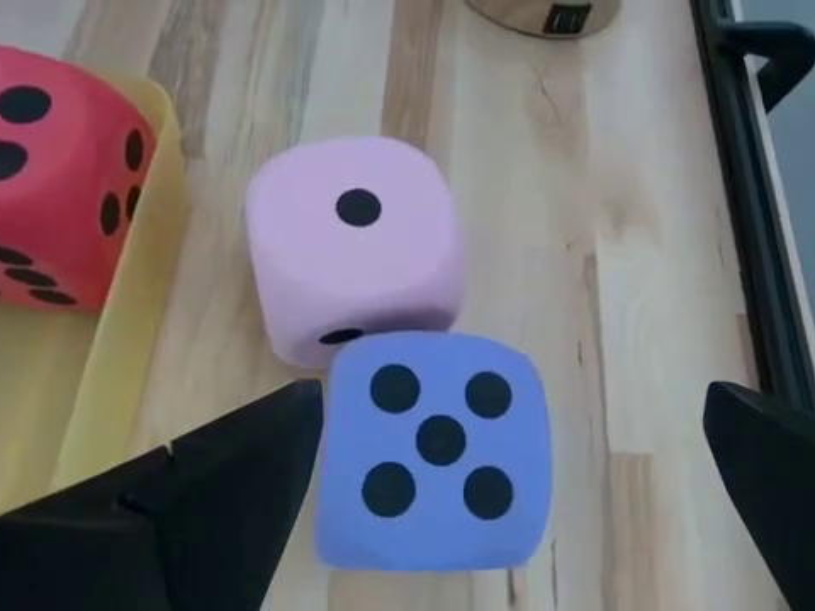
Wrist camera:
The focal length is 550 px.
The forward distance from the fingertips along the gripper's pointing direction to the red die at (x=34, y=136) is 10.7 cm.
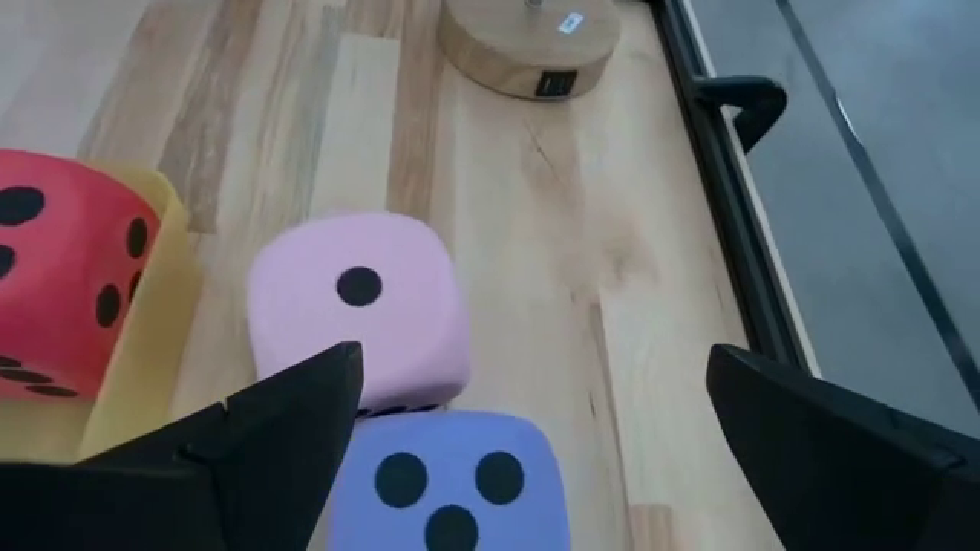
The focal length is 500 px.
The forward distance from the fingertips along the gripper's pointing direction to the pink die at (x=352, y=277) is 8.3 cm.
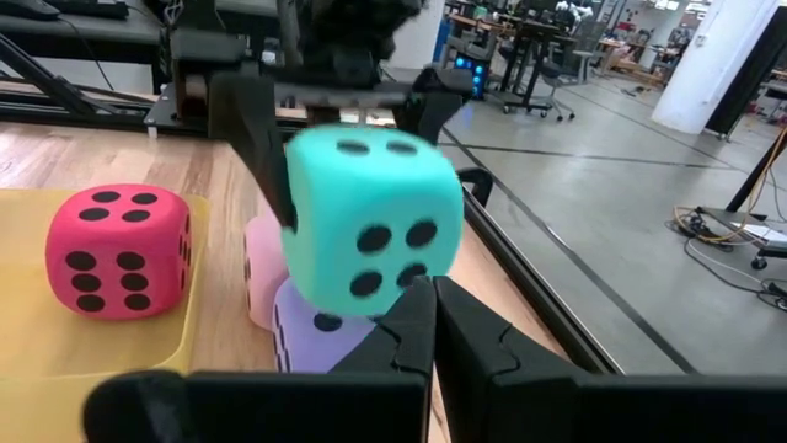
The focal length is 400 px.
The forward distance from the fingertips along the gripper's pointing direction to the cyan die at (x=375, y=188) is 6.9 cm.
